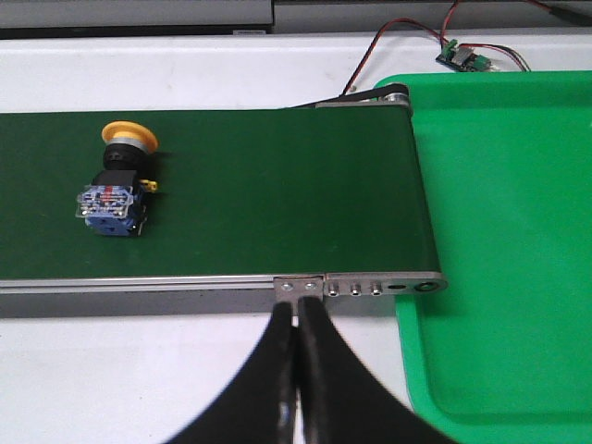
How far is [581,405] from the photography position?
316mm

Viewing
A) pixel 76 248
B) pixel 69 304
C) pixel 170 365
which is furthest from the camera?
pixel 69 304

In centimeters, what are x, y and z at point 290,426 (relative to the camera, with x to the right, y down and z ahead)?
(0.0, 3.0, 6.3)

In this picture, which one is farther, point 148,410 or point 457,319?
point 457,319

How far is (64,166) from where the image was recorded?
1.142 ft

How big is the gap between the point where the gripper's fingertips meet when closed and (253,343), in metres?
0.242

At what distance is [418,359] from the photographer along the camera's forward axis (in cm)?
30.9

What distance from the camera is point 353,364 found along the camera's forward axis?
81 mm

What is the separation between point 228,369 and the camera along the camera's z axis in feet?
1.102

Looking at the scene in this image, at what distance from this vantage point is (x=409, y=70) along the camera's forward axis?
0.498 metres

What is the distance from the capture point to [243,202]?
0.330 meters

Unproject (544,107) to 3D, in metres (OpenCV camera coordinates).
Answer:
(0.251, -0.103, 0.458)

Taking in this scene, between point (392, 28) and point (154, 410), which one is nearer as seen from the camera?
point (154, 410)

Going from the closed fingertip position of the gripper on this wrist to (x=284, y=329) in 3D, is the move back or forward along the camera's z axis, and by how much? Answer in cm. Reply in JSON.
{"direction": "back", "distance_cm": 2.2}

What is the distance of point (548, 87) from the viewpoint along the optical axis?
444 millimetres

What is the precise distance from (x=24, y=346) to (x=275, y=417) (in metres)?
0.352

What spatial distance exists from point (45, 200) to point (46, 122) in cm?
7.7

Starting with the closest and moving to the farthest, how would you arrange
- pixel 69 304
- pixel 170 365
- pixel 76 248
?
pixel 76 248, pixel 170 365, pixel 69 304

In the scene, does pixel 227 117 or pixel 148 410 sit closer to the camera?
pixel 148 410

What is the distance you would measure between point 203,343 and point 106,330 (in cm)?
7.5

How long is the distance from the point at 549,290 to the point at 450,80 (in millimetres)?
211

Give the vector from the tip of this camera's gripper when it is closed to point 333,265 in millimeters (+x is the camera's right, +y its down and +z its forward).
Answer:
(24, 4, 185)

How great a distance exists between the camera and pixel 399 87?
1.261 feet

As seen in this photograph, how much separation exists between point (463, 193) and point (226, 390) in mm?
374

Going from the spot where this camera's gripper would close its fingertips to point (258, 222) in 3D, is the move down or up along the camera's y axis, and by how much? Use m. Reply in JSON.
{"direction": "up", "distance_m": 0.024}

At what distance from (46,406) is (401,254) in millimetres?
269

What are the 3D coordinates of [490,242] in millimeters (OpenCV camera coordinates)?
(165, 26, 382)
